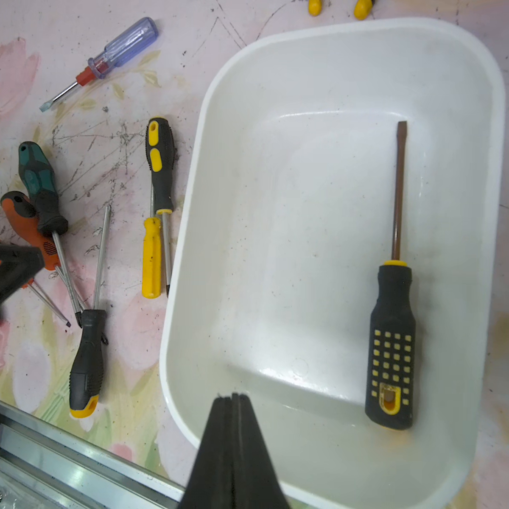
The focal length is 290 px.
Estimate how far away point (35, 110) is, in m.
0.362
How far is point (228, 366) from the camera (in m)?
0.230
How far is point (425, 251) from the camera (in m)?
0.190
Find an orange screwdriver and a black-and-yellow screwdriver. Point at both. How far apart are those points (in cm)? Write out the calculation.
Orange screwdriver: at (46, 301), depth ~ 31.0 cm
Black-and-yellow screwdriver: at (389, 398), depth ~ 16.9 cm
Gap across the image ~ 29.4 cm
Depth gap = 31.0 - 16.9 = 14.1 cm
Total distance = sqrt(gap across the image**2 + depth gap**2) = sqrt(29.4**2 + 14.1**2) = 32.6 cm
